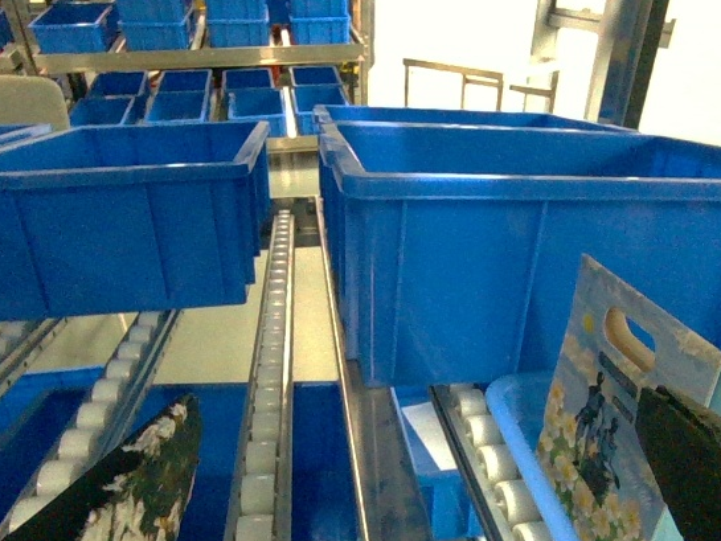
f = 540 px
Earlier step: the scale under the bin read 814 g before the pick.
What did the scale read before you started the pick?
The scale read 814 g before the pick.
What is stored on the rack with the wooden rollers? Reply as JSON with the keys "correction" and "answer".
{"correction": "The rollers are not wooden; they are whitish rollers set in metal rails.", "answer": "plastic bins"}
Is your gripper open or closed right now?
Open, fingers wide apart
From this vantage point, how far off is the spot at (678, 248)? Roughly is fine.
around 405 mm
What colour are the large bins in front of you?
The large bins are blue.
